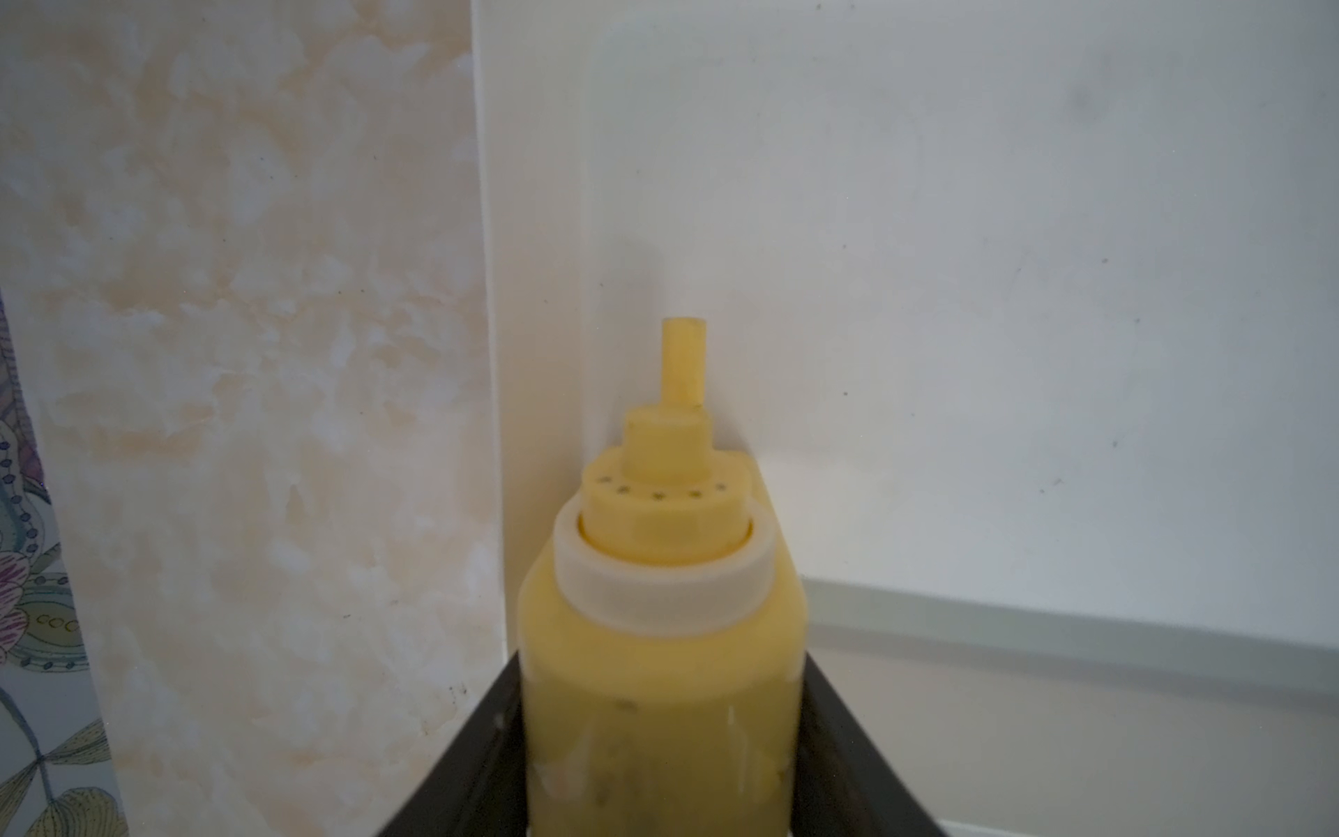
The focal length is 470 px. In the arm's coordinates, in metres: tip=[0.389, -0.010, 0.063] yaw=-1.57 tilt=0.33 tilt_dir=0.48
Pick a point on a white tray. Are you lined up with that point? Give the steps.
White tray: pixel (1014, 289)
Going straight down, the gripper lands at: (690, 553)
Offset right in the image ≈ 0.080 m
Offset up in the image ≈ 0.073 m
Image right, in the arm's axes = (cos(yaw), sin(yaw)) = (cos(-1.57), sin(-1.57)) = (0.001, -1.000)
Image up, in the arm's axes = (-sin(yaw), cos(yaw)) = (1.000, 0.001)
Move = offset right · image right + offset up · image up = 0.080 · (0.001, -1.000) + 0.073 · (1.000, 0.001) = (0.073, -0.080) m
Target = tip + move = (0.389, -0.010) + (0.073, -0.080) = (0.462, -0.090) m
Length of the move = √(0.073² + (-0.080)²) = 0.108 m
Lined up (within 0.02 m)? 0.108 ≥ 0.02, so no
